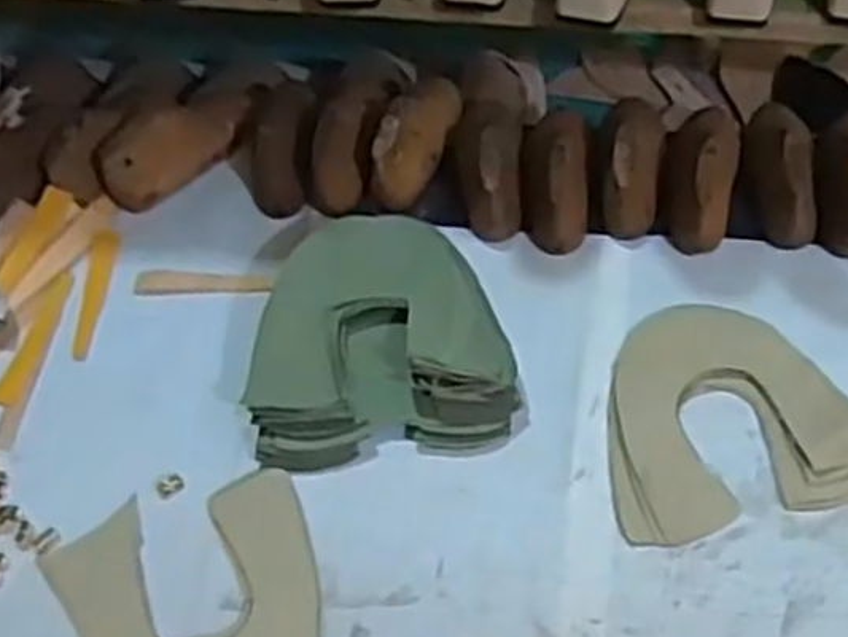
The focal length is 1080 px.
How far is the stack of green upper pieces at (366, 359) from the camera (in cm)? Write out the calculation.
Endpoints: (241, 397), (523, 397)
Real size ≈ 19.0 cm
Apparent size = 523 - 241 = 282 px
Depth = focal length * real size / apparent size = 1080 * 19.0 / 282 = 72.8 cm
